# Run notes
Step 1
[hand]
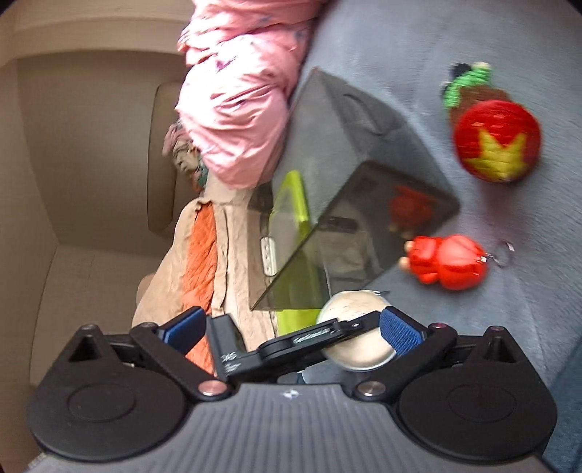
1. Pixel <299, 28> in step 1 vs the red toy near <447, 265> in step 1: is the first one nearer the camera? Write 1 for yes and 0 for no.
0
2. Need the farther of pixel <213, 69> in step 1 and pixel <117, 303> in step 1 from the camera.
Of pixel <213, 69> in step 1 and pixel <117, 303> in step 1, the camera is farther from pixel <117, 303> in step 1.
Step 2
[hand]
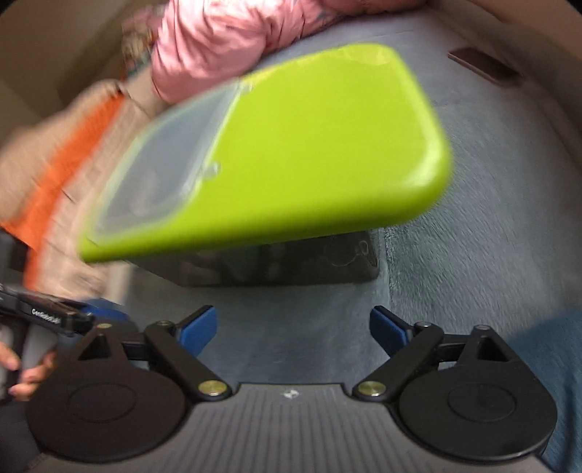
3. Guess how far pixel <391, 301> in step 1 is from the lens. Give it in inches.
Relative to the camera, pixel <391, 301> in step 1 sits at a depth of 12.4in.
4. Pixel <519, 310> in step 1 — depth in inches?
The distance between the lens and pixel <519, 310> in step 1 is 6.2in.
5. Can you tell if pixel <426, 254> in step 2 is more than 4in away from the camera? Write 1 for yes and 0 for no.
1
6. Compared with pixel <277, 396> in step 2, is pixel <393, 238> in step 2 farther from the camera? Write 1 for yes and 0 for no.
1
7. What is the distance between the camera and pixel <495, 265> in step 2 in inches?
Pixel <495, 265> in step 2 has a depth from the camera of 7.7in.
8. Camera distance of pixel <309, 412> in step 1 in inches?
The estimated depth of pixel <309, 412> in step 1 from the camera is 2.1in.
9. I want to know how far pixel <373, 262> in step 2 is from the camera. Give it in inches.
Measured from the camera, pixel <373, 262> in step 2 is 9.1in away.
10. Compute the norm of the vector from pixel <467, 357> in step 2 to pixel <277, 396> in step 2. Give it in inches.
The segment joining pixel <467, 357> in step 2 and pixel <277, 396> in step 2 has a length of 2.3in.
